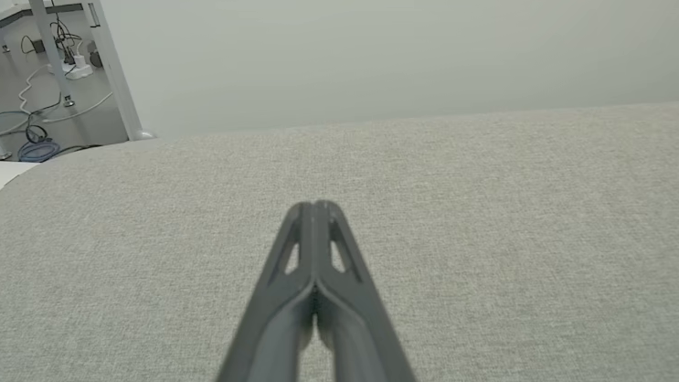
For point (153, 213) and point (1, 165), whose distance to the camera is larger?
Point (1, 165), it's more distant.
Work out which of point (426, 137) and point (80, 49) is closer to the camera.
It looks like point (426, 137) is nearer.
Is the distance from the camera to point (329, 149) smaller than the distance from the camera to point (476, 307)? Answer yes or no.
no
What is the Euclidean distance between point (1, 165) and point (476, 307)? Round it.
They're about 96 centimeters apart.
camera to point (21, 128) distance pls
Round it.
About 135 centimeters from the camera.
